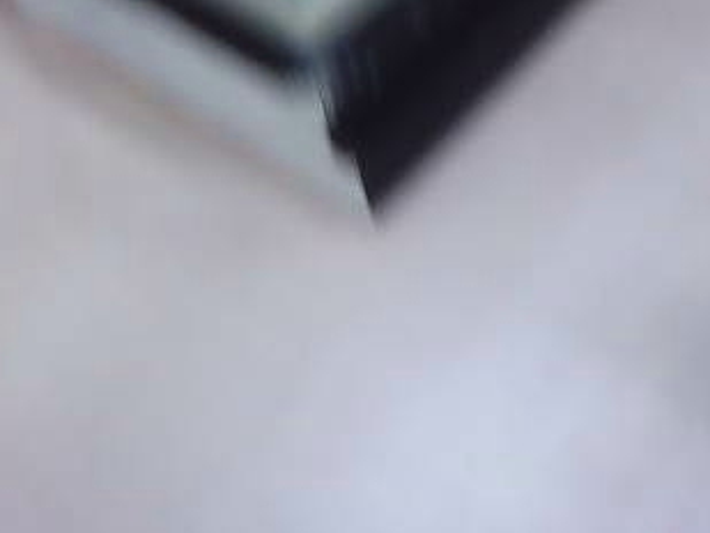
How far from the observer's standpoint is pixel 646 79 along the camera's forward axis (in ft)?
1.30

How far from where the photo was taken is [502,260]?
360 mm

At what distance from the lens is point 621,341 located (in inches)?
13.34

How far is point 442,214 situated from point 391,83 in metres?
0.05

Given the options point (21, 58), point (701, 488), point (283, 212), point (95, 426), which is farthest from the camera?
point (21, 58)

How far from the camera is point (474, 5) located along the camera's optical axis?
37.9cm

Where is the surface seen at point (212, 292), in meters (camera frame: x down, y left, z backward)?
(0.009, 0.049, -0.365)

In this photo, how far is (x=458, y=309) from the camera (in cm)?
35.2

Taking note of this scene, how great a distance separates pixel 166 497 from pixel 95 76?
0.18 meters

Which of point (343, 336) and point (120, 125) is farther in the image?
point (120, 125)

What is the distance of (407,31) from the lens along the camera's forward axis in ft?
1.17

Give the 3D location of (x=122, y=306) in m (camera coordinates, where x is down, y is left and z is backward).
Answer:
(0.014, 0.080, -0.366)

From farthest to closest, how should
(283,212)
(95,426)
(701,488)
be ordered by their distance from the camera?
(283,212) > (95,426) > (701,488)

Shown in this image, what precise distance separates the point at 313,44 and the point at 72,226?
114 millimetres

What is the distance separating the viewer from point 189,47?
1.205 ft

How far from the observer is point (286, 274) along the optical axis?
366 mm

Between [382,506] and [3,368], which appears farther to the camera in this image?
[3,368]

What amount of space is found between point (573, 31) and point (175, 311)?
193 millimetres

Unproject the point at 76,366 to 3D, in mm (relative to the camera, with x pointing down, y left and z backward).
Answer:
(33, 92, -355)

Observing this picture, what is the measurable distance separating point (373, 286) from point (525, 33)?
121 millimetres

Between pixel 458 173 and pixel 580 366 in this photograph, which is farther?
pixel 458 173

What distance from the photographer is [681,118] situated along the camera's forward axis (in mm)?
385

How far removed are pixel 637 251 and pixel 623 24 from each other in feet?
0.36
